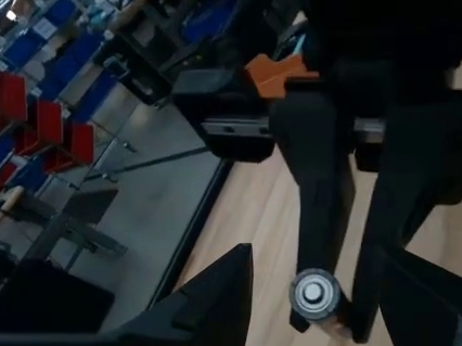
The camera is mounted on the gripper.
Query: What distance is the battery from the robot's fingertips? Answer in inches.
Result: Approximately 0.8 inches
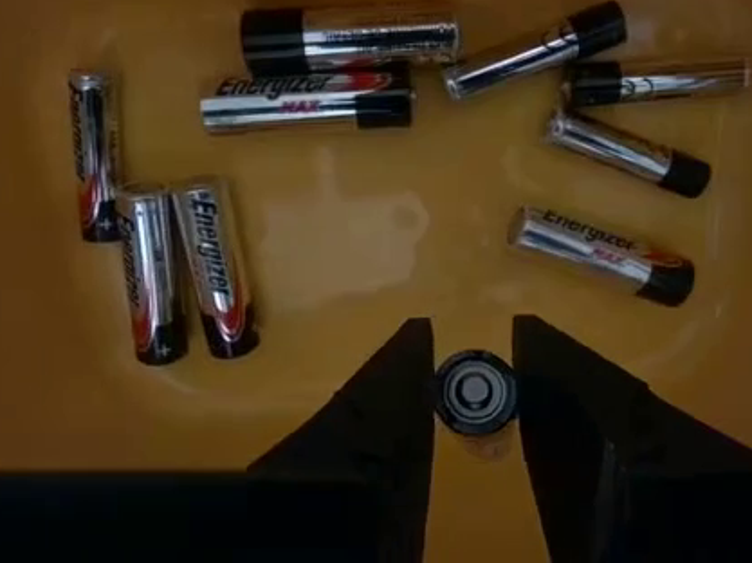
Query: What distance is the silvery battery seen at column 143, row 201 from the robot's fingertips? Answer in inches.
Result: Approximately 3.5 inches
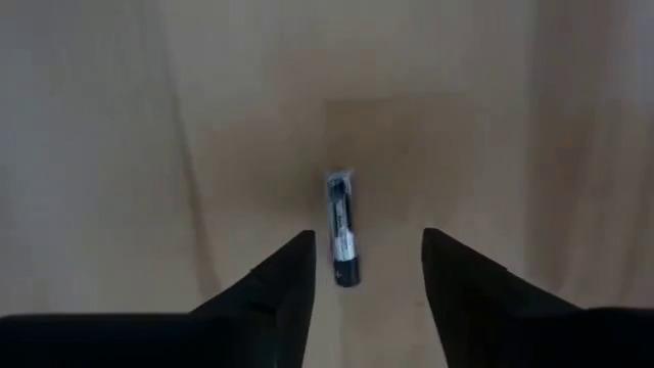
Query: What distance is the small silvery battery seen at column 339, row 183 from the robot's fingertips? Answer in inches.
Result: Approximately 0.9 inches
